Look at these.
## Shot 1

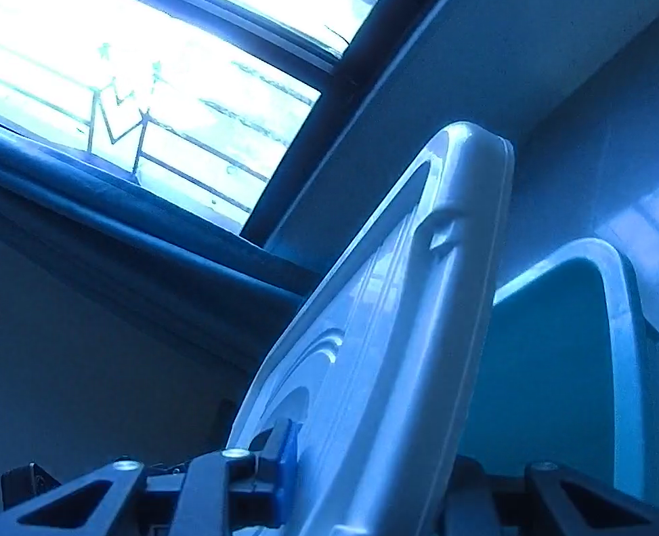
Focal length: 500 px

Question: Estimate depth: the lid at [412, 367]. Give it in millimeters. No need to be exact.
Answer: 84 mm

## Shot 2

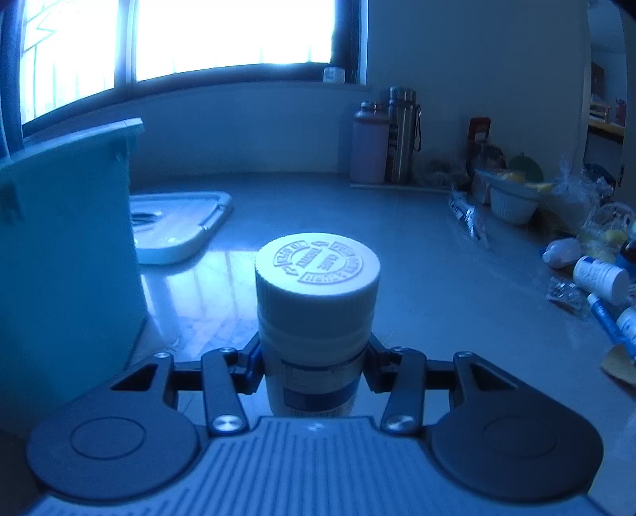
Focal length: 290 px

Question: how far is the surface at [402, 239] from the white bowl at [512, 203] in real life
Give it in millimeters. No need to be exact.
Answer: 278 mm

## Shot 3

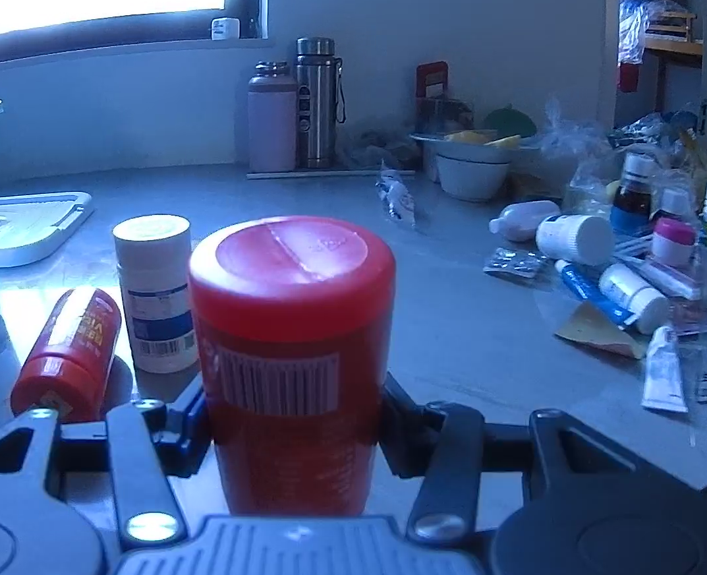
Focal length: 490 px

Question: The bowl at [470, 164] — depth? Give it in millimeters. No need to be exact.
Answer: 677 mm

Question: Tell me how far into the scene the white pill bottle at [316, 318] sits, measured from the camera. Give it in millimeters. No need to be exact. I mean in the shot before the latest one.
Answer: 84 mm

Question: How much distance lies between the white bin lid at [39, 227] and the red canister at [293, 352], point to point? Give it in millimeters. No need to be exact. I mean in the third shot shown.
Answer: 540 mm

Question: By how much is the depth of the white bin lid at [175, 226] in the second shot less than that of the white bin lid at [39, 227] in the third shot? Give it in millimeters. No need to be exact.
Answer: 95 mm

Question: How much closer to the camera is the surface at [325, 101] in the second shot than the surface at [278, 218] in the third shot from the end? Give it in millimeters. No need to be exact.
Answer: 629 mm

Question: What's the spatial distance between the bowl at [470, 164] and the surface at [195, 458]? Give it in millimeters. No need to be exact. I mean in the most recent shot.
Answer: 651 mm

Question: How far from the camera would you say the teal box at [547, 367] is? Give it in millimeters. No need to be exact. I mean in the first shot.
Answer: 298 mm

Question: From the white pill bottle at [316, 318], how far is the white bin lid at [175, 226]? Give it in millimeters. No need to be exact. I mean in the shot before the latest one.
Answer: 376 mm

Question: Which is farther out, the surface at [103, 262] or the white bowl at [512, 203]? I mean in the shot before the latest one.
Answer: the white bowl at [512, 203]

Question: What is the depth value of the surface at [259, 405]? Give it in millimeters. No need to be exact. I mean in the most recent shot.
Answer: 92 mm

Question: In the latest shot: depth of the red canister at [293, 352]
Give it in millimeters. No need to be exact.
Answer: 86 mm

